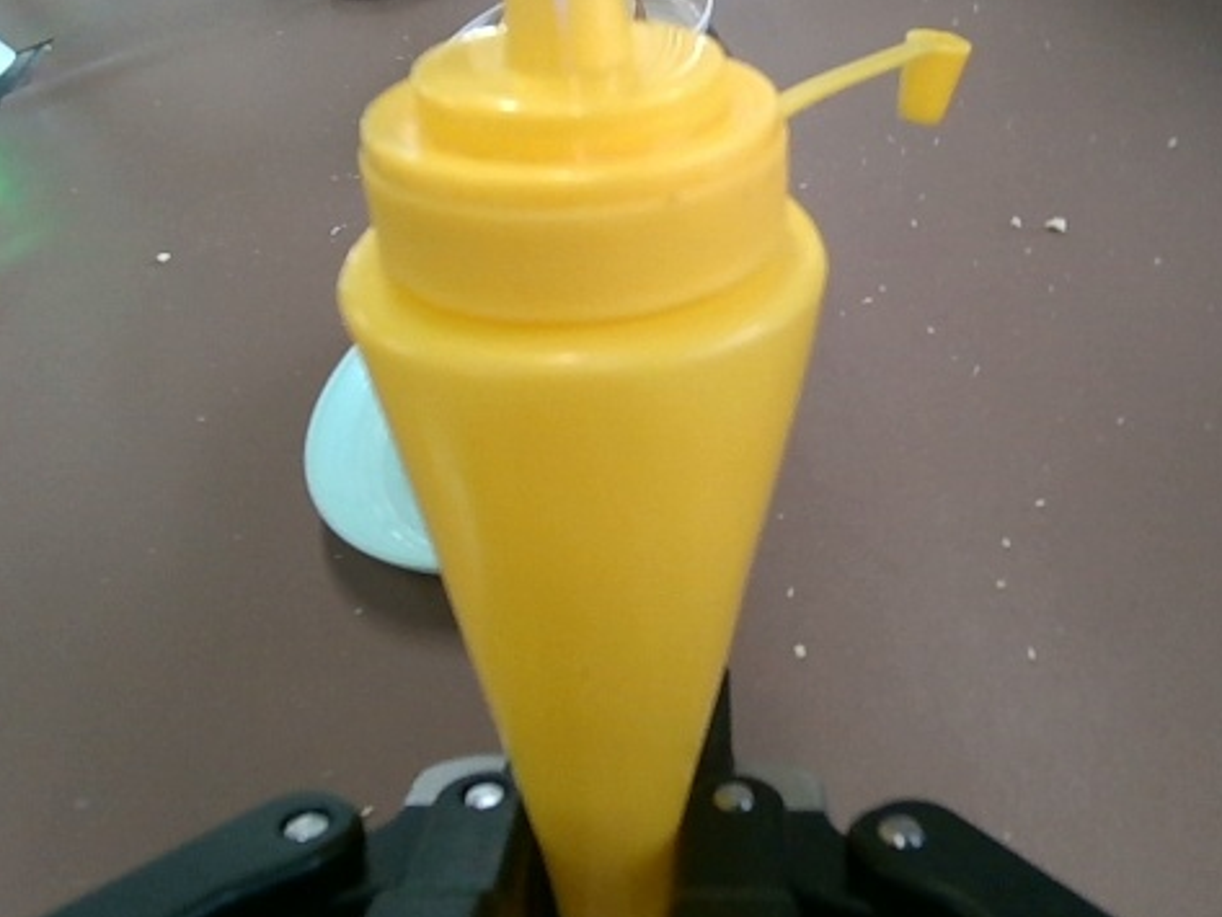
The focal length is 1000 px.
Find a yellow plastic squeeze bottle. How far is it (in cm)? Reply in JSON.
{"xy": [582, 280], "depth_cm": 7.9}
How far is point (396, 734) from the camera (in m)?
0.34
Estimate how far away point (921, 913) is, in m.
0.10
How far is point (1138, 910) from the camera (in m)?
0.24
